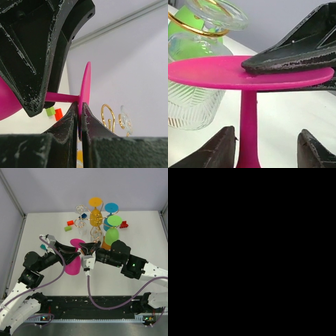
How far does the camera sit from the stem at (247, 126)? Round it. Reply in plain English. Its depth is about 13 cm.
Find the depth of the spot at pixel (198, 156). Round it. Reply in plain English. That's 10 cm.
Estimate the camera's range to the spot at pixel (224, 167). Round it. Reply in plain English. It's roughly 11 cm from the lens.
How far away does the spot at pixel (285, 118) sit from the point where this was shot? Round it. Reply in plain English. It's roughly 67 cm from the lens.
So how far away from us is the spot at pixel (274, 85) in this picture? Round it. Reply in plain English. I'd estimate 12 cm.
Relative to the camera, is the spot at pixel (331, 86) farther off than the spot at pixel (214, 156)? Answer yes or no. yes
